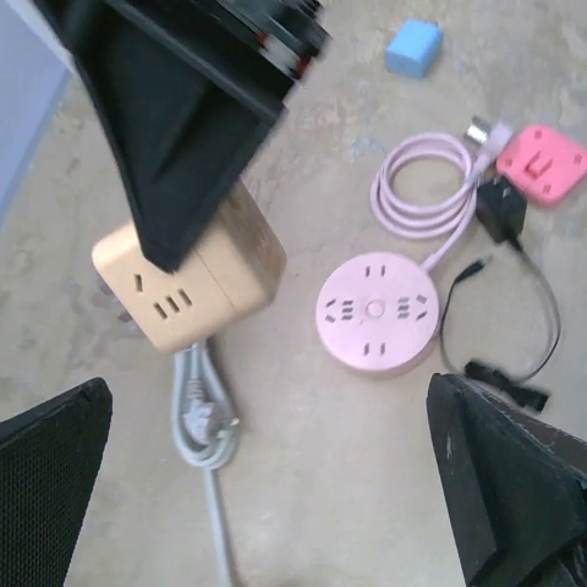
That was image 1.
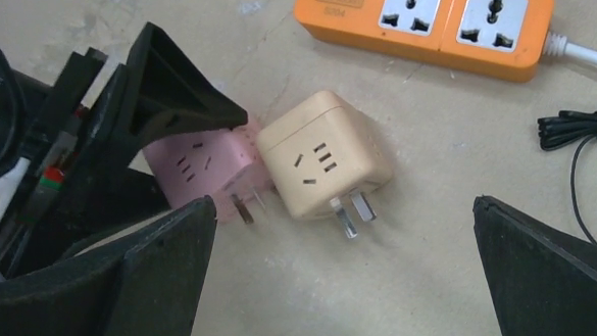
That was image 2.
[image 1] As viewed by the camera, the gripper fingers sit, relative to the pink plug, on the left.
